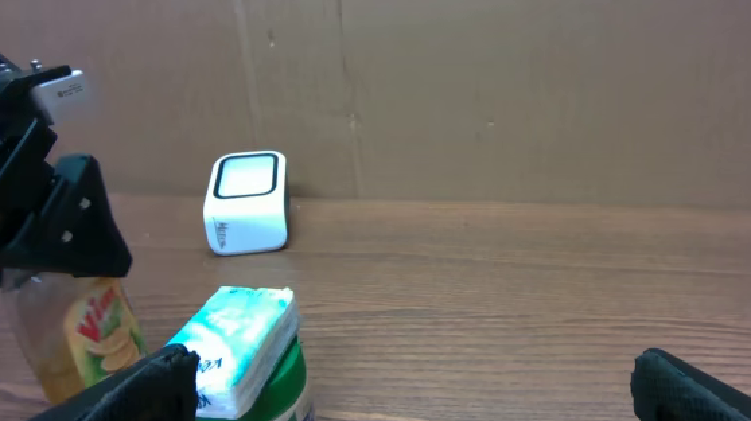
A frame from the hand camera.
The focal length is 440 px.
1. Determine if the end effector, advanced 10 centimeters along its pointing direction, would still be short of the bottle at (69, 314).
Yes.
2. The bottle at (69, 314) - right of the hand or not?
No.
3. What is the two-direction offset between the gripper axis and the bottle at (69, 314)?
20.9 centimeters to the left, then 8.9 centimeters down.
